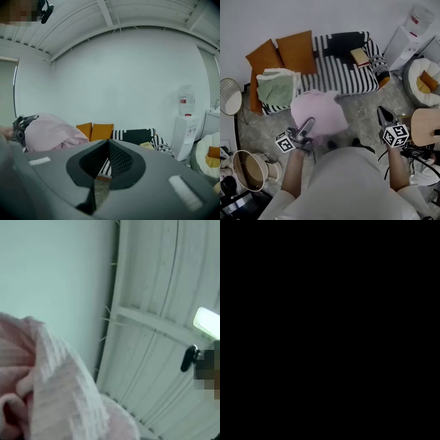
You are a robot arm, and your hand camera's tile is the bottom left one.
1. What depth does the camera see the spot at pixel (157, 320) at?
173.2 cm
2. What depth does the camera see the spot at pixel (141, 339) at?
213.4 cm
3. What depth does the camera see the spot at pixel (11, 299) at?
90.4 cm
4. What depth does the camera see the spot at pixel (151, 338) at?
204.7 cm
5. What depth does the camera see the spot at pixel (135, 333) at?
217.2 cm
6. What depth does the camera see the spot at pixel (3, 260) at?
76.1 cm
